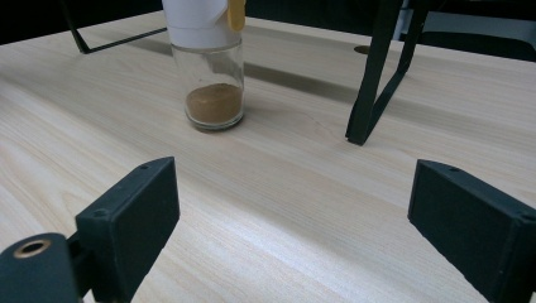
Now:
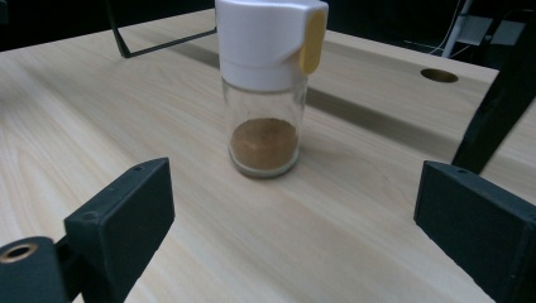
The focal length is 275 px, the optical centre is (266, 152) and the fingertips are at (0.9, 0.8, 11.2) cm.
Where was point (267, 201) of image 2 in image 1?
[219, 146]
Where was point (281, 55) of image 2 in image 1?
[213, 16]
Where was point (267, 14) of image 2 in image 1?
out of view
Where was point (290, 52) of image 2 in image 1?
[220, 13]
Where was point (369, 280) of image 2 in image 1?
[305, 189]
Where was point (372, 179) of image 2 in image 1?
[306, 125]
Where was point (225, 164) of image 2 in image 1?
[184, 125]
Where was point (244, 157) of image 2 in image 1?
[197, 112]
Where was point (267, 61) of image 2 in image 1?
[203, 22]
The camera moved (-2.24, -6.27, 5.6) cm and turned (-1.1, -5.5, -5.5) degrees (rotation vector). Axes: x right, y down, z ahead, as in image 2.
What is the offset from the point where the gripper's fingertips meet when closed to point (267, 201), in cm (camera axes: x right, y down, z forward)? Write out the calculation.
Same point in image 1: (219, 146)
Lens distortion: small
With the camera's turn undone = (219, 146) rotated by (1.1, 5.5, 5.5) degrees = (247, 138)
Shift in y = 138 - 201 = -63 px
Pixels from centre = 138 - 152 = -14 px
Depth = (focal length * move down - pixels from centre * move ahead) / shift = (275 * (-6.27) - (-14) * 5.6) / (-63) = (-1724.25 - (-78.4)) / (-63) = -1645.85 / (-63) = 26.1 cm
Right of the camera = (x - centre x) * depth / focal length = (267 - 266) * 26.1 / 275 = 0.1 cm
Down from the camera = (y - centre y) * depth / focal length = (201 - 152) * 26.1 / 275 = 4.7 cm
Offset = (right, down, depth) - fingertips = (0.1, 4.7, 26.1) - (0.9, 0.8, 11.2) = (-0.8, 3.9, 14.9) cm
Between the fingers? no
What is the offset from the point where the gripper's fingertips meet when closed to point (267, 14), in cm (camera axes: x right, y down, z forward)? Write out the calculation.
Same point in image 1: out of view, so can't triangulate
Depth by eye ~ 19.8 cm
Right of the camera = (x - centre x) * depth / focal length = (267 - 266) * 19.8 / 275 = 0.1 cm
Down from the camera = (y - centre y) * depth / focal length = (14 - 152) * 19.8 / 275 = -9.9 cm
Offset = (right, down, depth) - fingertips = (0.1, -9.9, 19.8) - (0.9, 0.8, 11.2) = (-0.8, -10.7, 8.6) cm
Between the fingers? no
